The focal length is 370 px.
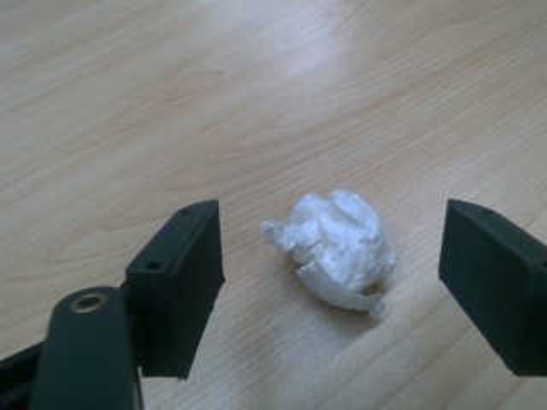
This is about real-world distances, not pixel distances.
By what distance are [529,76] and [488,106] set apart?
0.099ft

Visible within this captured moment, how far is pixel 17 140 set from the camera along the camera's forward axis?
0.19 metres

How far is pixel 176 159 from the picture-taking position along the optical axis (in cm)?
17.1

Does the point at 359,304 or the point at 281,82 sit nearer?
the point at 359,304

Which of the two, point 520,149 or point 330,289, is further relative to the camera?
point 520,149

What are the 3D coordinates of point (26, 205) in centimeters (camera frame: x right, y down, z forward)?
(-10.8, 0.0, 16.8)

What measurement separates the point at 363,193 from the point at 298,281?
1.74 inches

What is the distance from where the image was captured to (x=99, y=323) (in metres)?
0.06

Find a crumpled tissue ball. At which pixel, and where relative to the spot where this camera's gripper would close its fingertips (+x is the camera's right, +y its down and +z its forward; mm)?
(335,248), offset (2, 5, -5)

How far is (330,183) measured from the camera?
0.498ft

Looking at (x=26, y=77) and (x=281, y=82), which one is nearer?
(x=281, y=82)

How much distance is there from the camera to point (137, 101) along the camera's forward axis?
7.69 inches

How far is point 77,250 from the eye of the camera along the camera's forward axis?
15.2 centimetres

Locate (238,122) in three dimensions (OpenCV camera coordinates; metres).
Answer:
(-0.016, -0.039, 0.177)

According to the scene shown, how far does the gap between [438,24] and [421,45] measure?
0.067 feet

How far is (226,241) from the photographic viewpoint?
0.14 meters

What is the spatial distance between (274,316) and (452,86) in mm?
135

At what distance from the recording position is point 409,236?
0.442 ft
